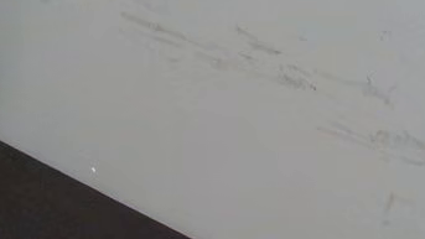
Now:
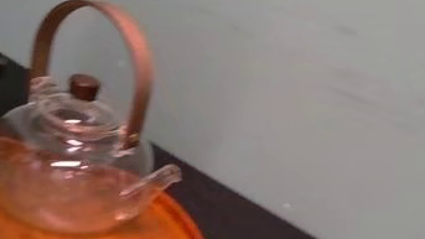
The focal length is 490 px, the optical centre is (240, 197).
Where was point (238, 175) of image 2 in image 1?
[30, 133]
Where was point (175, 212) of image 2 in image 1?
out of view
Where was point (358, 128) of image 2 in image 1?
[164, 66]
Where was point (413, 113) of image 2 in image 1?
[226, 45]
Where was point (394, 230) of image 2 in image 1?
[217, 192]
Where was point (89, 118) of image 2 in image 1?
out of view
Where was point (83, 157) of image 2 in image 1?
out of view
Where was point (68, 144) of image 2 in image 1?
out of view
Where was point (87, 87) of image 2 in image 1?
out of view
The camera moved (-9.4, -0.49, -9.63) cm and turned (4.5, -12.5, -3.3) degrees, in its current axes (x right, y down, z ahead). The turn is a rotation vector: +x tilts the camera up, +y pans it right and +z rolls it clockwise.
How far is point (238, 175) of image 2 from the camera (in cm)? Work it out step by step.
In image 1: (30, 133)
Lens distortion: small
With the camera's turn undone = (30, 133) rotated by (-4.5, 12.5, 3.3) degrees = (151, 167)
Parallax in x = 151 − 238 = -87 px
Pixels from centre = 151 − 240 = -89 px
Depth = (focal length × move right − pixels from centre × move ahead) ÷ parallax = (490 × (-9.4) − (-89) × (-9.63)) ÷ (-87) = (-4606 − 857.07) ÷ (-87) = -5463.07 ÷ (-87) = 62.8 cm
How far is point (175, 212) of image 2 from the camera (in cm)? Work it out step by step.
In image 1: out of view, so can't triangulate
Estimated depth ≈ 48.8 cm
